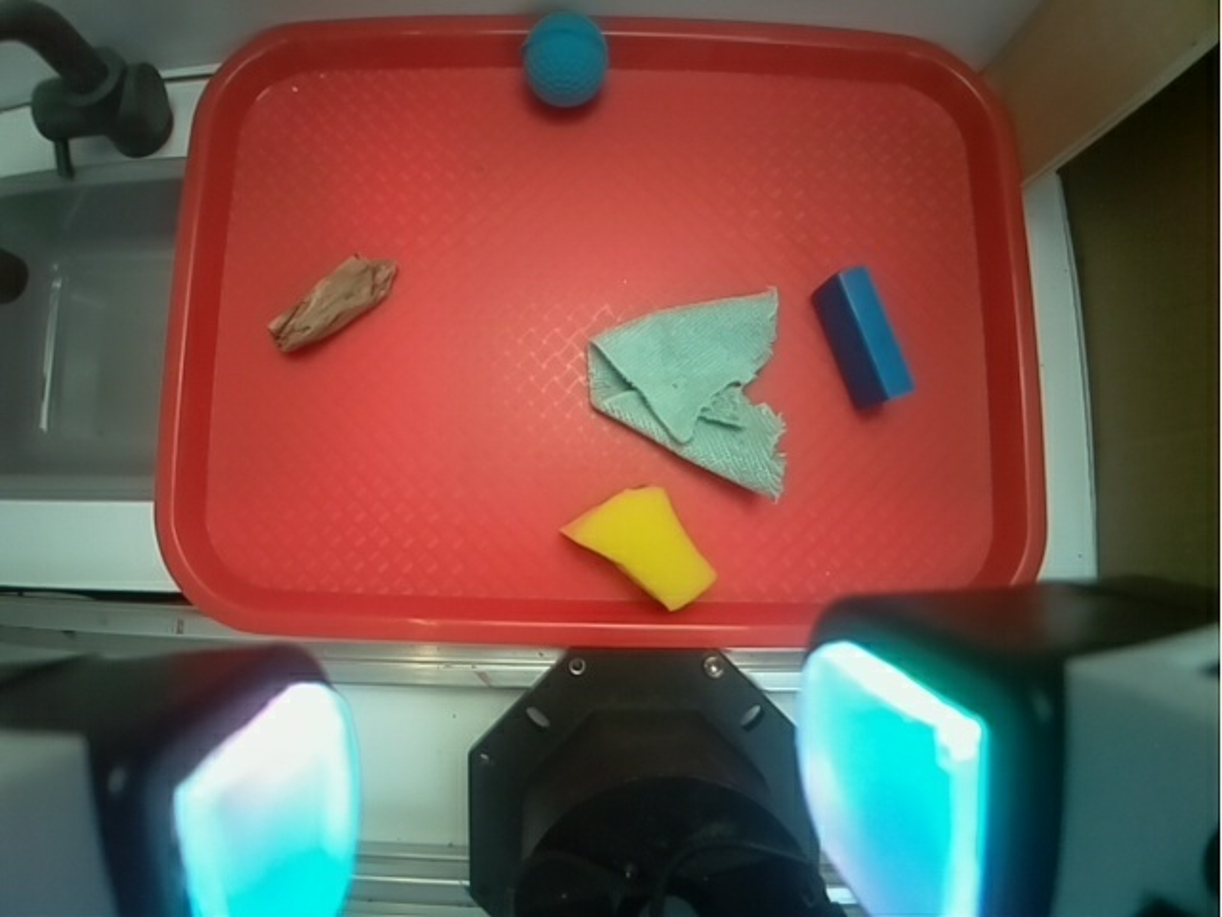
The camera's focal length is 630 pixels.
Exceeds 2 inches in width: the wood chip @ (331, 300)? No
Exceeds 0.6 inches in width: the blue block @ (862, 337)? Yes
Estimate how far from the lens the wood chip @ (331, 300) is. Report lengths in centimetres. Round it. Approx. 28 centimetres
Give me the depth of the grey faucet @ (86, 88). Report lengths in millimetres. Approx. 268 millimetres
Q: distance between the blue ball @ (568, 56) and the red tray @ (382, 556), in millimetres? Approx. 241 millimetres
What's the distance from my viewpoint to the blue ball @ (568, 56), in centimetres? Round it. Approx. 28 centimetres
